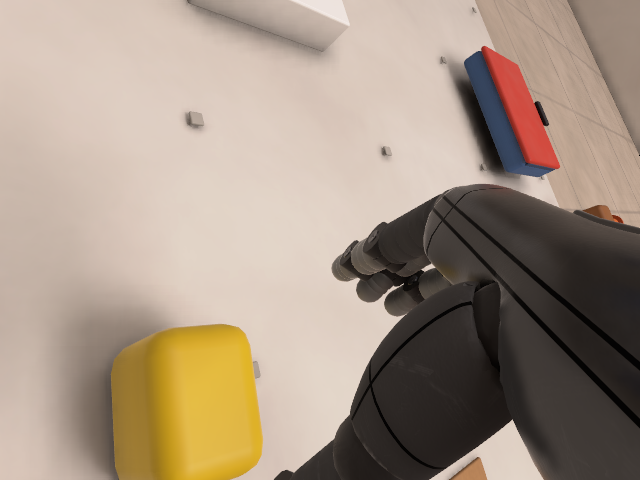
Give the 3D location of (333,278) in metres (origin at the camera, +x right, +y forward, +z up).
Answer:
(0.013, 0.414, -0.037)

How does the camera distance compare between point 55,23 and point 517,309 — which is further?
point 55,23

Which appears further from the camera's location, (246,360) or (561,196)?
(561,196)

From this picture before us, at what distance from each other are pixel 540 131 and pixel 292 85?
0.519m

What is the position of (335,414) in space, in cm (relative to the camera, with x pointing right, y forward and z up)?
(1.3, 36.1, -14.5)

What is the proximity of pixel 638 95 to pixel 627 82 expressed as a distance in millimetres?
81

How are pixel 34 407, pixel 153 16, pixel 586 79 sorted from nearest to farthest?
pixel 34 407 → pixel 153 16 → pixel 586 79

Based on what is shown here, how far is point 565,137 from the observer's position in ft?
4.056

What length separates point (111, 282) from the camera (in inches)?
11.07

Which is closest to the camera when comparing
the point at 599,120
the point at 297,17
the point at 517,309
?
the point at 517,309

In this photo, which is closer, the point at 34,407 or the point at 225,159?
the point at 34,407

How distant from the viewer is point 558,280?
0.206ft

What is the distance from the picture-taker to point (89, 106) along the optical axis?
1.026 ft

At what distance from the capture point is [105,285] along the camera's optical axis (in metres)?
0.278

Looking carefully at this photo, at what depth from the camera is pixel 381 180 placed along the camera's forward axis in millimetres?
523

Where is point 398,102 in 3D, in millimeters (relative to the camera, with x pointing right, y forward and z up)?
(111, 618, 195)

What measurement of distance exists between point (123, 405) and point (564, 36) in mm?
2114

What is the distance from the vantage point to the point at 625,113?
6.628 feet

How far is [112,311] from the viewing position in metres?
0.276

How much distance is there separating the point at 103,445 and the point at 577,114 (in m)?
1.630

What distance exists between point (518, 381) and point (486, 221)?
36mm

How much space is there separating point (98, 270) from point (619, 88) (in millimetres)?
2447

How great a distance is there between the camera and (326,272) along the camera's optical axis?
0.410 metres
